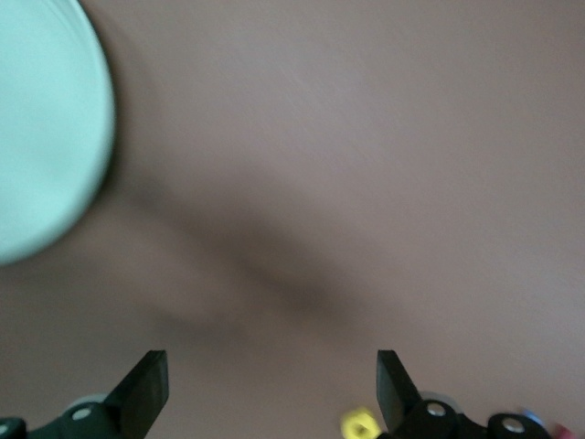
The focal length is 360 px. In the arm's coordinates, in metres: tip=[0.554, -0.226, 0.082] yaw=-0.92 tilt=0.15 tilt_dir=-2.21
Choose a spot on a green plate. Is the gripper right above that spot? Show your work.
Green plate: at (46, 128)
Going straight down, the gripper lands at: (275, 283)
Error right in the image ≈ -0.138 m
Error up in the image ≈ 0.108 m
Image right, in the arm's axes = (cos(yaw), sin(yaw)) = (cos(-0.92), sin(-0.92)) = (0.606, -0.796)
Image up, in the arm's axes = (-sin(yaw), cos(yaw)) = (0.796, 0.606)
Move = error right × image right + error up × image up = -0.138 × (0.606, -0.796) + 0.108 × (0.796, 0.606) = (0.002, 0.175) m
Target = tip + move = (0.554, -0.226) + (0.002, 0.175) = (0.556, -0.051) m
Length of the move = √(0.002² + 0.175²) = 0.175 m
Lined up (within 0.02 m)? 0.175 ≥ 0.02, so no
